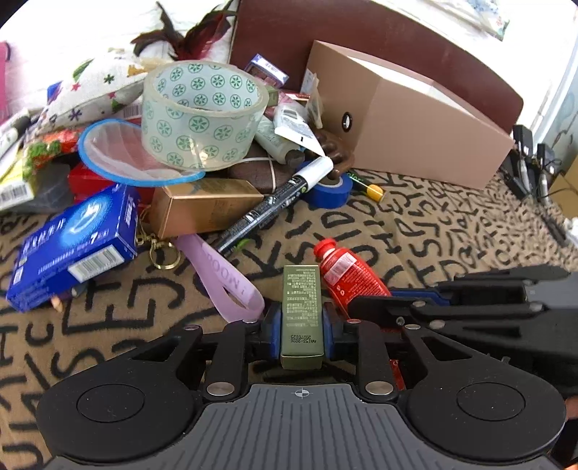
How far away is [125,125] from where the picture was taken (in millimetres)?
164

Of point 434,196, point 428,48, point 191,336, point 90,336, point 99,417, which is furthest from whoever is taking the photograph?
point 428,48

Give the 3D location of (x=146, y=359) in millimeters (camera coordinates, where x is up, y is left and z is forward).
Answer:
(-36, 49, 70)

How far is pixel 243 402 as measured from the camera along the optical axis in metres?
0.055

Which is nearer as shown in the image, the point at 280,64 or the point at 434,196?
the point at 434,196

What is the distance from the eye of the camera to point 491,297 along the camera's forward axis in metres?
0.131

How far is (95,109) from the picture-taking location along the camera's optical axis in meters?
0.144

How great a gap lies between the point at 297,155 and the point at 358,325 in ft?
0.547

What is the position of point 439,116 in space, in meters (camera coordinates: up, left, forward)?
(0.157, -0.170, 0.270)

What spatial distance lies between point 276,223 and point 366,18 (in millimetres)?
463

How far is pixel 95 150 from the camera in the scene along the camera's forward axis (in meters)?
0.128

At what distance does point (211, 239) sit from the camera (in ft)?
0.634

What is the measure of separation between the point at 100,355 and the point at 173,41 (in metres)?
0.455

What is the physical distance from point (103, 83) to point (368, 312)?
246mm

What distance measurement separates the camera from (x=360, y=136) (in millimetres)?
284

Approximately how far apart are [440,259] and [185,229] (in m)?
0.228

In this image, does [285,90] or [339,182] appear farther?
[285,90]

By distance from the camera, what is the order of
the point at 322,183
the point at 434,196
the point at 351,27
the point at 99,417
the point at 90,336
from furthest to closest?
the point at 351,27, the point at 434,196, the point at 322,183, the point at 90,336, the point at 99,417

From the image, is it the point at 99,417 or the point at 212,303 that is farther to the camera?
the point at 212,303

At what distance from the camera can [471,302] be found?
0.475 ft

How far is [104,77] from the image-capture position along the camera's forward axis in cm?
13.5

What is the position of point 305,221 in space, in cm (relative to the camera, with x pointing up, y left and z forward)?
(2.1, -0.5, 23.6)

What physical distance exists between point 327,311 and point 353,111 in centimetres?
25.1
